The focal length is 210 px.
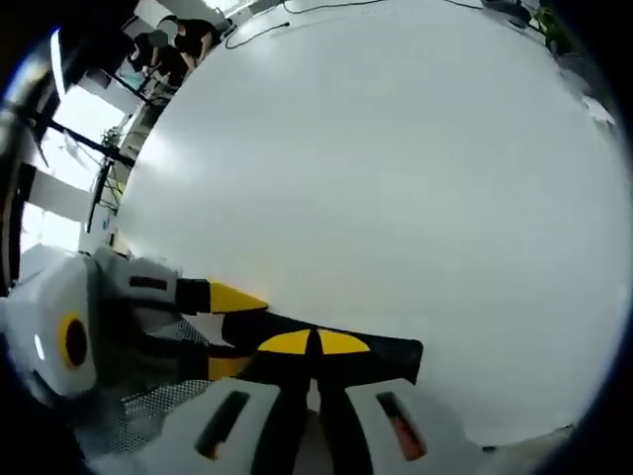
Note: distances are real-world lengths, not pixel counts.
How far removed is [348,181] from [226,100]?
0.293m

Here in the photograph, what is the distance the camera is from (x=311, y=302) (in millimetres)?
149

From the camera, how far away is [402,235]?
0.132 m

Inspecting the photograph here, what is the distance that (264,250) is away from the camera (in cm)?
17.4

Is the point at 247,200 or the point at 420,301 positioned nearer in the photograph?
the point at 420,301

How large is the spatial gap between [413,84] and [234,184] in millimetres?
217

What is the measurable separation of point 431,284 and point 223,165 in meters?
0.248

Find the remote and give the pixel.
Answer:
[394, 350]

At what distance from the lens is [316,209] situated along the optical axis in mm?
163

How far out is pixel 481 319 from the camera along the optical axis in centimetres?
9.7

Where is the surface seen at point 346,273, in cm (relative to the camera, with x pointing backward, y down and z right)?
(-14.3, 2.4, 2.2)

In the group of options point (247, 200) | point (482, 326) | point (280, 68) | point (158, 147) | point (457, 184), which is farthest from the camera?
point (158, 147)

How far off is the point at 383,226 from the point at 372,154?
0.196 feet

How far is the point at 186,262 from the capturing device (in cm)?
22.0

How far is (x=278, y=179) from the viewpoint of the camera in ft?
0.606

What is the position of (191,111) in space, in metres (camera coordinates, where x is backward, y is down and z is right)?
(-0.343, -0.287, -0.279)

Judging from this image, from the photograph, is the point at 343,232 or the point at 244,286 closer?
the point at 343,232

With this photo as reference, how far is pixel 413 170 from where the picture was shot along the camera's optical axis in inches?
5.38
